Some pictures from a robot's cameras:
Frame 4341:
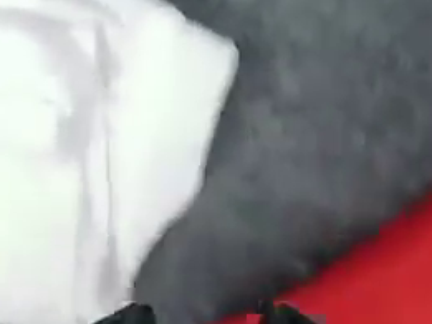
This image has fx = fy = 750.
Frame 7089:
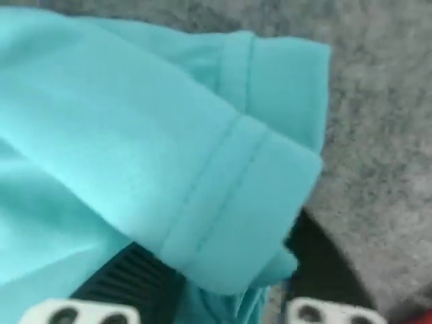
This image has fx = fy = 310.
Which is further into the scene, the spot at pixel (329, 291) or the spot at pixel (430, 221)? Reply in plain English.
I'd go with the spot at pixel (430, 221).
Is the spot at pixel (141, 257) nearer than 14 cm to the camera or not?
yep
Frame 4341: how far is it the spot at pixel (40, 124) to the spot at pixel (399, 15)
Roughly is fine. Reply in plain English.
Estimated: 12 cm.
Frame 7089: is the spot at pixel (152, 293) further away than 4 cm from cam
yep
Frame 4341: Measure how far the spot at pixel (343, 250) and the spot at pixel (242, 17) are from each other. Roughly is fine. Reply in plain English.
Straight line: 9 cm.
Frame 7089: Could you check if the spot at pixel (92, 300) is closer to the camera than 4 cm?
nope
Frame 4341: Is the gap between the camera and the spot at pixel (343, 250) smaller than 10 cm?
nope
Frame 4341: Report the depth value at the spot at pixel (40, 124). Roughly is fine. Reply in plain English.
Depth: 23 cm.
